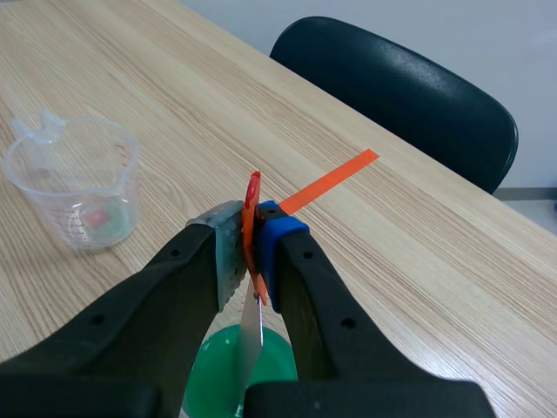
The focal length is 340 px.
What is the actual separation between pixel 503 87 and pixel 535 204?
75.3cm

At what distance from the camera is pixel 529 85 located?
42.40 inches

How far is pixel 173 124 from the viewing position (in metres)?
0.437

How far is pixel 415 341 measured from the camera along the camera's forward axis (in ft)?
0.949

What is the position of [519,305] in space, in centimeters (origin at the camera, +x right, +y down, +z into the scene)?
(23.2, 9.7, 33.0)

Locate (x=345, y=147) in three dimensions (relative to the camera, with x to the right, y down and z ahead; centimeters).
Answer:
(8.4, -8.0, 45.8)

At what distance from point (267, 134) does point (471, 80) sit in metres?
0.883

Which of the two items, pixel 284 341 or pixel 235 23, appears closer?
pixel 284 341

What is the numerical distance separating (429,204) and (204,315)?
36.6 cm

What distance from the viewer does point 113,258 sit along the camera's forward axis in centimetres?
30.1

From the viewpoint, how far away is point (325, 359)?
6.0cm

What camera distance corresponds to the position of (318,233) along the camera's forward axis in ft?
1.157

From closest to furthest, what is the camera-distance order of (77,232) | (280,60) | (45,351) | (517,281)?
(45,351) → (77,232) → (517,281) → (280,60)

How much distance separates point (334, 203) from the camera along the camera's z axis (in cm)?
38.5

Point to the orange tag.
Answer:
(252, 197)

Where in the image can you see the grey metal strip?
[251, 335]

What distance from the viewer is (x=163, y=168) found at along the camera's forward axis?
0.384 m

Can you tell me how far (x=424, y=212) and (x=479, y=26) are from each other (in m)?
0.801

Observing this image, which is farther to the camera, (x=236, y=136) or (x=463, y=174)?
(x=463, y=174)
